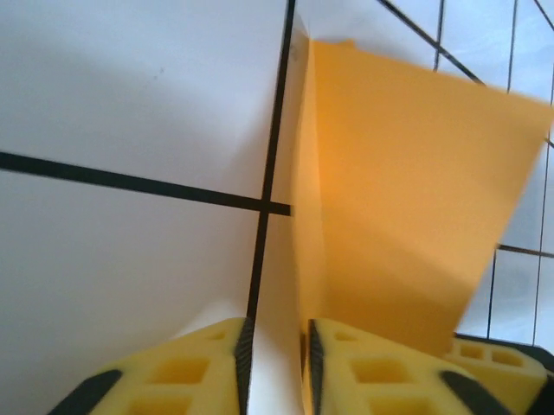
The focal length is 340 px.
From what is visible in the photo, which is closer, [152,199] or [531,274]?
[152,199]

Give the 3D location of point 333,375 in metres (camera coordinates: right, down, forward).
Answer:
(0.011, 0.032, 0.066)

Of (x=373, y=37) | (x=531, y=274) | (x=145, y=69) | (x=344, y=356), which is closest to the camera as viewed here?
(x=344, y=356)

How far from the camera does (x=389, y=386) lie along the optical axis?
0.060 m

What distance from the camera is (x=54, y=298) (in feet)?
0.260

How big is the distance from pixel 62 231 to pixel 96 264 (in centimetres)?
1.1

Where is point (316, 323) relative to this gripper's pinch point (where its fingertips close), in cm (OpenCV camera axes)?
(0.9, -0.4, -0.4)

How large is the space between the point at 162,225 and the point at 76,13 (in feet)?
0.181

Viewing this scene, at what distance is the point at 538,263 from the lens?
0.974 ft

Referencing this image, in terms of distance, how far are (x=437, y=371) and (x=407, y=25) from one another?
158 millimetres

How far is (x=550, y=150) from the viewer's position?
309mm

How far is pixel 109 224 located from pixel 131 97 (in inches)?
1.31

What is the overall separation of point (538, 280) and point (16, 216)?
370 millimetres

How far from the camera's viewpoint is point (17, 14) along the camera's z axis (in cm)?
7.4

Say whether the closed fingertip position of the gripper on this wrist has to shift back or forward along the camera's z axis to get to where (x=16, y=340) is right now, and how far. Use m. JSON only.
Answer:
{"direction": "back", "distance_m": 0.019}

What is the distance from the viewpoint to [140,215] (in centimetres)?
9.1

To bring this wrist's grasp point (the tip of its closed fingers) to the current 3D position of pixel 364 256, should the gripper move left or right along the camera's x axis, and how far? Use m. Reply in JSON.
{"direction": "right", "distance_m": 0.031}

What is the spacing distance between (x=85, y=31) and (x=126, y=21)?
11 mm

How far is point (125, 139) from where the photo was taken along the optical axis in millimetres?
88

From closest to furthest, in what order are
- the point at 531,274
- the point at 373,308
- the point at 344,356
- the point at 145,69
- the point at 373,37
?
the point at 344,356 < the point at 145,69 < the point at 373,308 < the point at 373,37 < the point at 531,274

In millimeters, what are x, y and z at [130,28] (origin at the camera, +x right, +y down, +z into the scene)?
(-38, -47, 88)

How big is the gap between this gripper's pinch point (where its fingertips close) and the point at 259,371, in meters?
0.031

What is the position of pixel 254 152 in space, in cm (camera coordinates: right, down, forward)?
(-0.7, -1.9, 11.2)

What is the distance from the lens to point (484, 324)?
0.752 feet

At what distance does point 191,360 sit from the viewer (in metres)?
0.072

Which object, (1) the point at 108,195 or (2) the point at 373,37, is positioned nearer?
(1) the point at 108,195
